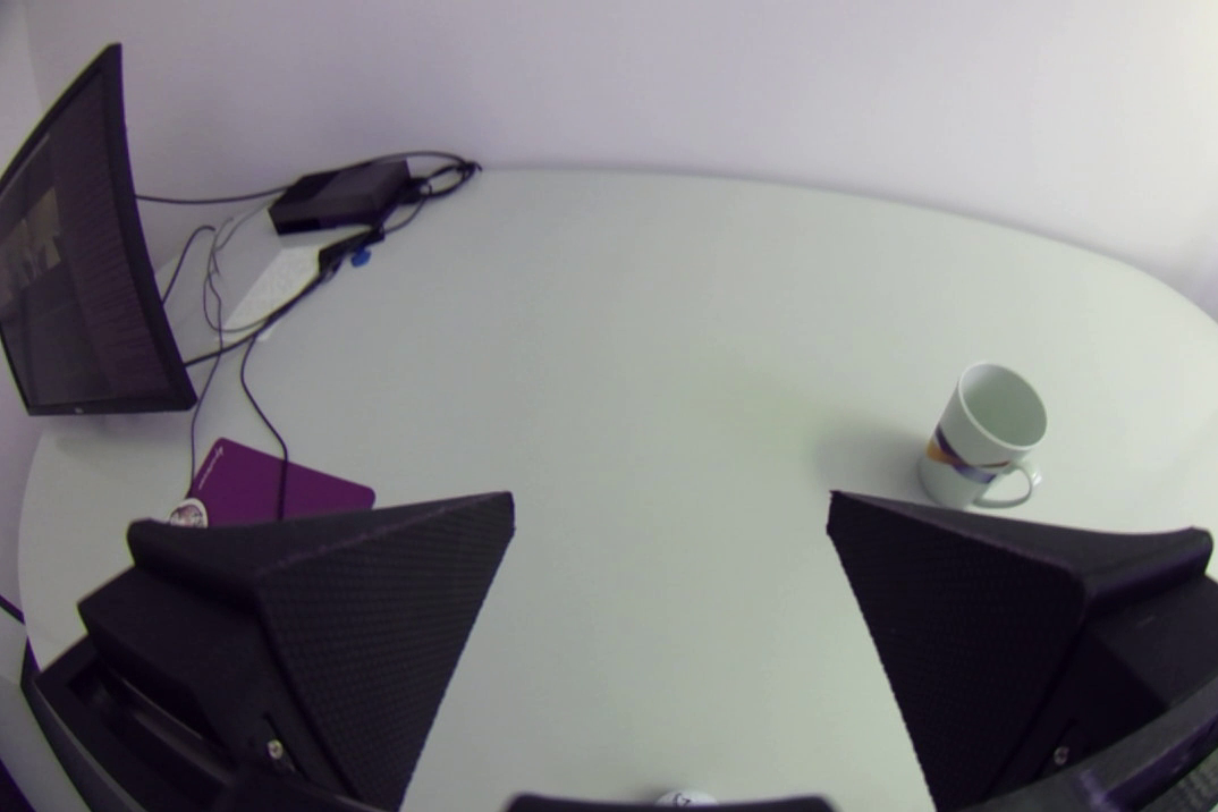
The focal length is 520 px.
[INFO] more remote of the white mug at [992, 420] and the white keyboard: The white keyboard
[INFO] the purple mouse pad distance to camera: 364 mm
